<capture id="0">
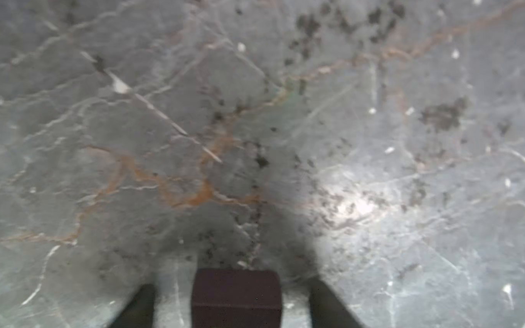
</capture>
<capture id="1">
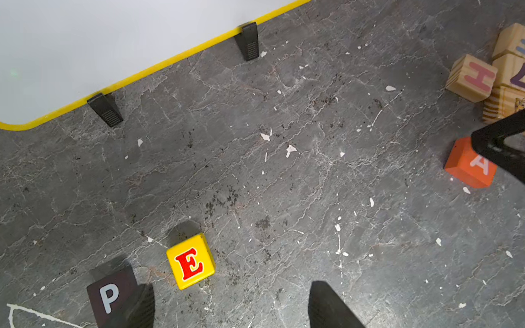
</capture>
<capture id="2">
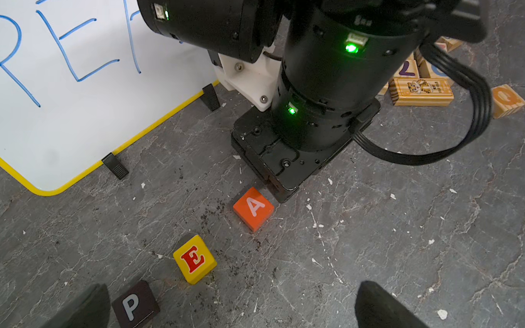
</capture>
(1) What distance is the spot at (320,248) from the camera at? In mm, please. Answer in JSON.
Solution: {"estimate_mm": 259}
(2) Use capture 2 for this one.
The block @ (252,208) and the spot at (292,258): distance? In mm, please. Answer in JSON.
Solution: {"estimate_mm": 57}
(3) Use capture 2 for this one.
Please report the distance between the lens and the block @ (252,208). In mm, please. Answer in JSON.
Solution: {"estimate_mm": 259}
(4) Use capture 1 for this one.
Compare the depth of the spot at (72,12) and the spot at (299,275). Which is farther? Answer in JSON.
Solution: {"estimate": "spot at (299,275)"}
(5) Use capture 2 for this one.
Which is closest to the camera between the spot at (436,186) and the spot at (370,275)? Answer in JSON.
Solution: {"estimate": "spot at (370,275)"}
